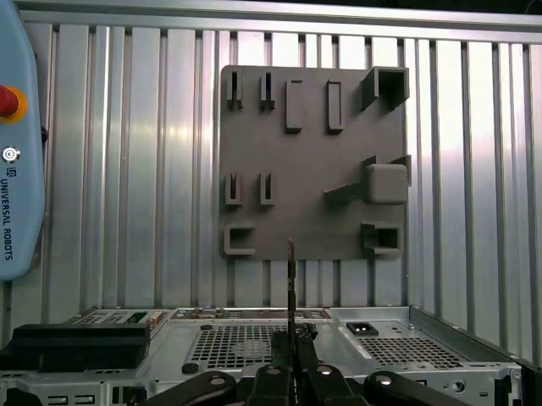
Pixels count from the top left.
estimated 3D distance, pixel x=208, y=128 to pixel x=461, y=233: 31.5 cm.
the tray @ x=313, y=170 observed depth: 37.4 cm.
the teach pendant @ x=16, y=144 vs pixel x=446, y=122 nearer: The teach pendant @ x=16, y=144.
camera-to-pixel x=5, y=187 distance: 32.3 cm.
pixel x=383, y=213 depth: 37.8 cm.
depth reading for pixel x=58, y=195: 36.1 cm.
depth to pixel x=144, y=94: 37.2 cm.
